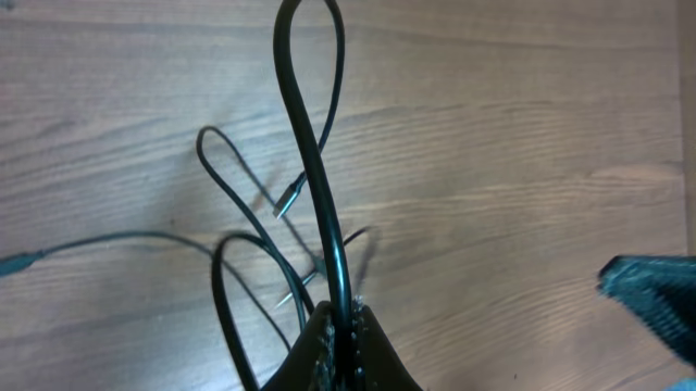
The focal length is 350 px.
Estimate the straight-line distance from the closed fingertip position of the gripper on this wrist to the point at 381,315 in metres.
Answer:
0.377

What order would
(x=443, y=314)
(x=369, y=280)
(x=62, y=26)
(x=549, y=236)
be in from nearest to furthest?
(x=62, y=26) < (x=369, y=280) < (x=443, y=314) < (x=549, y=236)

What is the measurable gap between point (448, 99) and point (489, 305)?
302mm

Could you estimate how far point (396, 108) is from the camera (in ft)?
1.483

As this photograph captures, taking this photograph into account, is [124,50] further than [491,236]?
No

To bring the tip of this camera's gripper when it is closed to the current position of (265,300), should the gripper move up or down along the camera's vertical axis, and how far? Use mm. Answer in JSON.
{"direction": "down", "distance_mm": 84}

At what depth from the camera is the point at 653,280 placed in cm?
16.6

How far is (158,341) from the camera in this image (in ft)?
1.184

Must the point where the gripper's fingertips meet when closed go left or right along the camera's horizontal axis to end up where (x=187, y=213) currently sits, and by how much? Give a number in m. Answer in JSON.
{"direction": "left", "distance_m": 0.168}

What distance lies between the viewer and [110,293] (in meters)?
0.345

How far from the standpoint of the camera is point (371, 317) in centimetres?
8.4

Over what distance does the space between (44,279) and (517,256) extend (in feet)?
1.883

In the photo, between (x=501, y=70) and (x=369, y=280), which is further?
(x=501, y=70)

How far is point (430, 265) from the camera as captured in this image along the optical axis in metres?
0.475

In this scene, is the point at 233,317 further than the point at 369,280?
No

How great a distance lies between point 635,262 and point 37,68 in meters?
0.471

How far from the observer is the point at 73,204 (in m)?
0.333

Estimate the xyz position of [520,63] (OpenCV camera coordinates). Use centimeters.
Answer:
(25.6, -19.8, 52.4)

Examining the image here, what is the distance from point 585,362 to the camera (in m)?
0.588

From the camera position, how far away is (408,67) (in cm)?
45.7

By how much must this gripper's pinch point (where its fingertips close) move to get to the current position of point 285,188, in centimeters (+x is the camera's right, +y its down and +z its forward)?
(-7.2, -4.3, 30.9)

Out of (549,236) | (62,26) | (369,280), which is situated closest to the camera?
(62,26)

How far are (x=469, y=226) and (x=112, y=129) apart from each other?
442 millimetres

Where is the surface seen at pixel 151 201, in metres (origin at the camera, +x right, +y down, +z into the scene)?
(-0.200, 0.005, 0.356)

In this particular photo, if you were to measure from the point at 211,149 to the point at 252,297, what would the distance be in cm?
16.8

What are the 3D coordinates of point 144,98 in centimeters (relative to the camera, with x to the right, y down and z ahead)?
(-20.6, -9.8, 35.2)

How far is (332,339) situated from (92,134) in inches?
14.47
